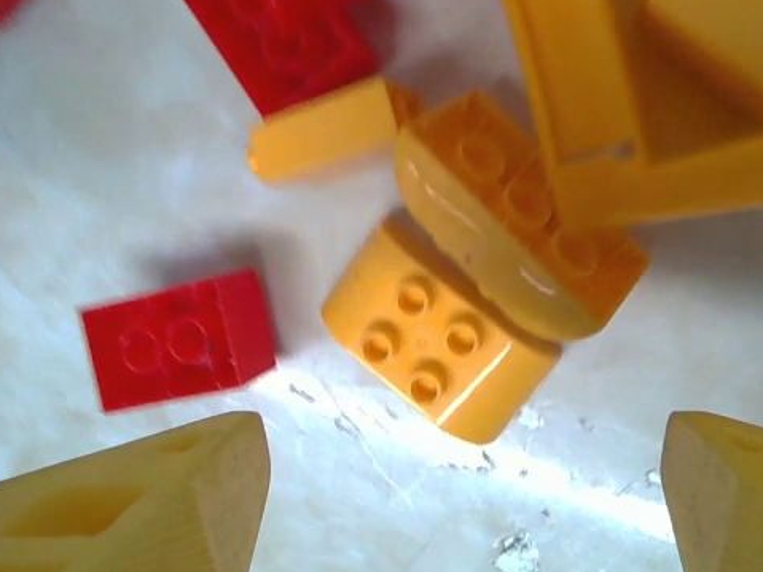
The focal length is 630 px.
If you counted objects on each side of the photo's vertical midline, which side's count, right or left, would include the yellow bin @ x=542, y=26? right
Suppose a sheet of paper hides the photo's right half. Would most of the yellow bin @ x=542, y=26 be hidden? yes
